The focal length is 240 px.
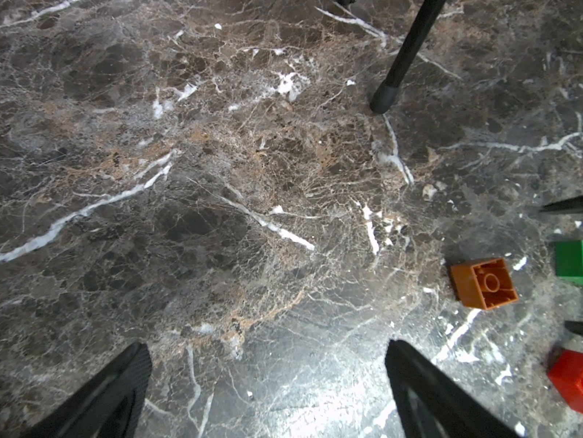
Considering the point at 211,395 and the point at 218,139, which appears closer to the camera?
the point at 211,395

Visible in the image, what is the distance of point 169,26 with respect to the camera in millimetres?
210

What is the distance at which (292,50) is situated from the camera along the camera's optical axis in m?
0.236

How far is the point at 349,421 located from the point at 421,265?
12.7 cm

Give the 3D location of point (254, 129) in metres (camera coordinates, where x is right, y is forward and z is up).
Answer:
(-0.033, 0.211, 0.074)

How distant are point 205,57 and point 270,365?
0.811ft

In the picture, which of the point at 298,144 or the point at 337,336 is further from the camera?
the point at 298,144

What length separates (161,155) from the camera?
0.187m

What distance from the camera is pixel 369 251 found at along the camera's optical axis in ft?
0.709

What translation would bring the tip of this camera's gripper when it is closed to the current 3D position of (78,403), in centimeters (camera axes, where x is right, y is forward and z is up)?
(-4.6, -3.5, 0.2)

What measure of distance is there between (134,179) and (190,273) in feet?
0.268

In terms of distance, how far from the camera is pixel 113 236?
167 mm

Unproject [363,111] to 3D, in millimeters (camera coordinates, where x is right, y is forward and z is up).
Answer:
(67, 242, 97)

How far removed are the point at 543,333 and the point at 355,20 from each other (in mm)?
327

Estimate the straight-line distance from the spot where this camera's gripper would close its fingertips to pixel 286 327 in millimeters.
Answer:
96

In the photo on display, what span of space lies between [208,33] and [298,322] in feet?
0.827

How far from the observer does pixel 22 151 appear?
161 mm

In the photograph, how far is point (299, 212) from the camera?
0.207 m

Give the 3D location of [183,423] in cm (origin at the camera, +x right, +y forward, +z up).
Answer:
(-7.2, 15.9, -12.7)

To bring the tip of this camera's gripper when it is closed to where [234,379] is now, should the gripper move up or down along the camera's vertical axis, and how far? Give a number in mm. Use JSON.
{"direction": "down", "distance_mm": 58}

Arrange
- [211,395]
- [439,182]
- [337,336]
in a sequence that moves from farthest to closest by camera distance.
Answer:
[439,182] > [337,336] > [211,395]

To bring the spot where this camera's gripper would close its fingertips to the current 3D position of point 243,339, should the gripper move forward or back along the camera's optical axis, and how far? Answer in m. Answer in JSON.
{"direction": "forward", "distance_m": 0.082}

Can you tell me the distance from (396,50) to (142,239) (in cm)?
30.1

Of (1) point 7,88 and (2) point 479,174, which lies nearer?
(1) point 7,88

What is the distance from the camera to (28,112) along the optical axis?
16.7 cm

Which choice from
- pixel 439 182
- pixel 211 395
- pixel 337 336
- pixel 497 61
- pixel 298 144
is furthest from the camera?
pixel 497 61

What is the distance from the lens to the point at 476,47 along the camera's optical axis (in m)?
0.297
